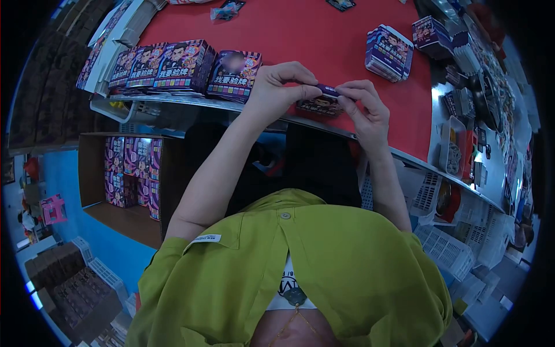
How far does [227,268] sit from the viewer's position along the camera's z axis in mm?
167

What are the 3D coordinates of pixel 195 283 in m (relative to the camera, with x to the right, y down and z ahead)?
(-0.085, 0.119, 0.152)

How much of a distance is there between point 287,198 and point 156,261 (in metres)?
0.244

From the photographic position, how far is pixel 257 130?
0.796ft

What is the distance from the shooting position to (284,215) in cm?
22.6

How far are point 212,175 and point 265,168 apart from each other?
0.633m

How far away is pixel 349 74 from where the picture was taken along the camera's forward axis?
1.053 ft

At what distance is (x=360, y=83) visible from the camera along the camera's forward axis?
0.708ft

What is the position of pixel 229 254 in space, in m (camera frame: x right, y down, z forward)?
(-0.049, 0.090, 0.179)

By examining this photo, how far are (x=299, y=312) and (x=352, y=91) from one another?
10.91 inches

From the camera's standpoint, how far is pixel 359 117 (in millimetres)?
226

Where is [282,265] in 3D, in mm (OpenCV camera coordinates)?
(9, 102, 179)

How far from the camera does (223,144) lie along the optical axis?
253 millimetres

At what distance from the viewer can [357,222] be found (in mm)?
205

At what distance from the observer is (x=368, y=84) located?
8.34 inches
